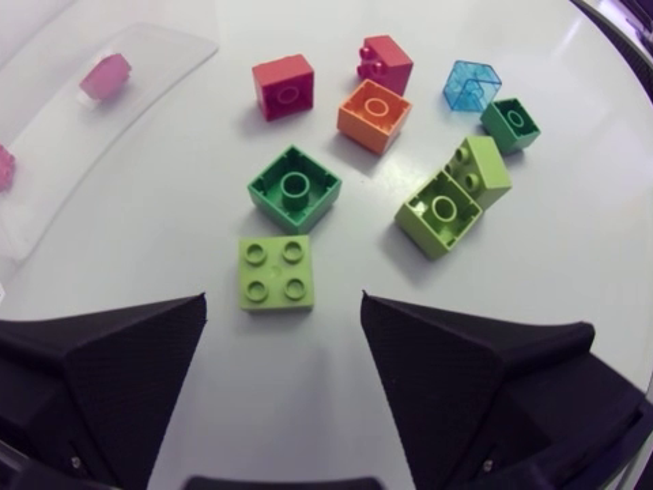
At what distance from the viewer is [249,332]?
0.14 m

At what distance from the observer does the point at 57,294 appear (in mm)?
132

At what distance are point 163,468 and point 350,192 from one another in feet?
0.59

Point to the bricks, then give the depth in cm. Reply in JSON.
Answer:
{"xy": [105, 78], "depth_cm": 16.4}

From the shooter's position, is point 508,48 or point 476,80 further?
point 508,48

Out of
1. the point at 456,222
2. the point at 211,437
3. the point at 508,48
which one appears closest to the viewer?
the point at 211,437

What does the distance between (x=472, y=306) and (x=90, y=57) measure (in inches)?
14.65

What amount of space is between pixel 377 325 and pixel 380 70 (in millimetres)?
147

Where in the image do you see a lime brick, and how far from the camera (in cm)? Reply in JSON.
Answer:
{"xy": [278, 270], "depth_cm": 13.0}

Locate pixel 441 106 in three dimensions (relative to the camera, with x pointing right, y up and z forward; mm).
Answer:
(83, 93, 190)

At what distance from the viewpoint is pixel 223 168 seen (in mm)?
164

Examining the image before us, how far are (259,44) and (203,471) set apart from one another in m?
0.28

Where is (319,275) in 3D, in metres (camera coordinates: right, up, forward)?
(-0.003, -0.015, 0.150)

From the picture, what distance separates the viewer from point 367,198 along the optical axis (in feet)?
0.54

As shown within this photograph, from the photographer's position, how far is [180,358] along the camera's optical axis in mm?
83

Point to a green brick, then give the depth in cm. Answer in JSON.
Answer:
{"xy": [295, 187], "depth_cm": 15.0}

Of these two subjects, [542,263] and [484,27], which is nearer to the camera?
[542,263]

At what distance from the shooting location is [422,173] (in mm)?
172

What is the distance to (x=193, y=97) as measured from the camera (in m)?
0.18

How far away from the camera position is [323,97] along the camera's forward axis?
184 millimetres
